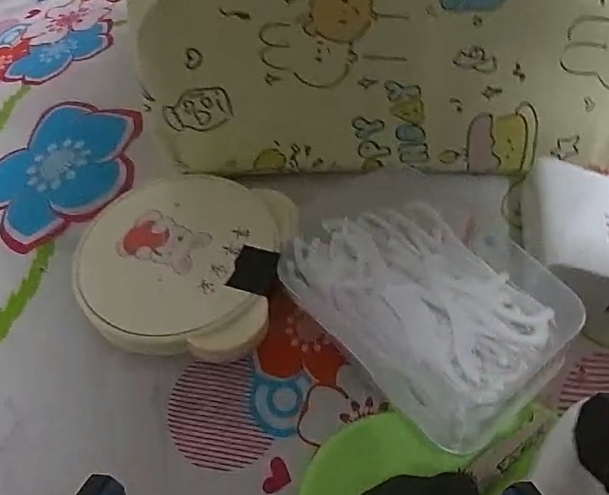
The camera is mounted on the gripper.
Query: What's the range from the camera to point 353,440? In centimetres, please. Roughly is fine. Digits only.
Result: 13
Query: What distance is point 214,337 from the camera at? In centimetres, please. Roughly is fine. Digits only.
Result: 15
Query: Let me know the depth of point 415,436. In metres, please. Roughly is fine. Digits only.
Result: 0.13
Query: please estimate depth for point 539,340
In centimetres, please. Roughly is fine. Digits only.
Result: 13
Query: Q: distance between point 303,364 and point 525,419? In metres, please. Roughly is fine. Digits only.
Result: 0.07
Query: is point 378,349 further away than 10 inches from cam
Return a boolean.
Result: False
